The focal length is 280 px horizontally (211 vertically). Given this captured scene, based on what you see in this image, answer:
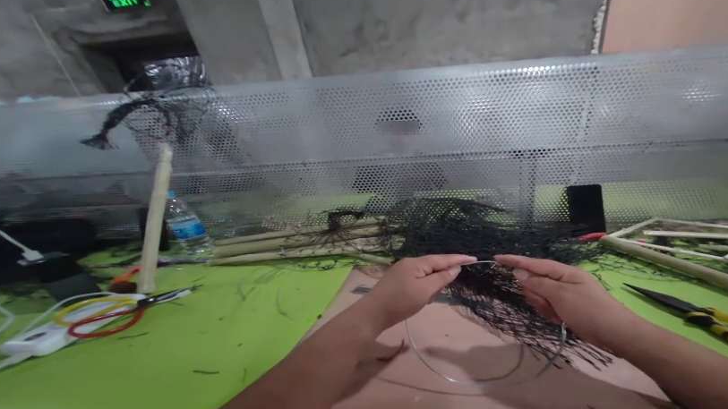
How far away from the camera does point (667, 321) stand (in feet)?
0.968

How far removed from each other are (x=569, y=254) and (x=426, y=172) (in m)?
1.198

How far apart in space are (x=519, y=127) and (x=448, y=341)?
6.035ft

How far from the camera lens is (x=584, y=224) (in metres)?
0.581

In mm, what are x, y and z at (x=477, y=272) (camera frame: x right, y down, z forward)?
(221, 177, 503)

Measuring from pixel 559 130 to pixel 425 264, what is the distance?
1946 millimetres

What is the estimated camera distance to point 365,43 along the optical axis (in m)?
2.173

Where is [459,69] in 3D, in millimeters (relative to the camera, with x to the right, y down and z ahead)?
(701, -1282, 2046)

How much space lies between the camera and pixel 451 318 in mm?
391

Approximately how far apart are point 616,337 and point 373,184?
1.481m

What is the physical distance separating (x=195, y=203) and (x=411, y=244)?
117.4cm

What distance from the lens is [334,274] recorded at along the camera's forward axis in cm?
60.8

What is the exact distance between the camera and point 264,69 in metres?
2.116

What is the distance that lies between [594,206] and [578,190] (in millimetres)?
68

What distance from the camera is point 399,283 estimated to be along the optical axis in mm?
286

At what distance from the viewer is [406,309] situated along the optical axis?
26.8 centimetres

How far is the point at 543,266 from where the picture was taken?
10.49 inches

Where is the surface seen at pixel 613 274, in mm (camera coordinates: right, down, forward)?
(452, 168, 414)
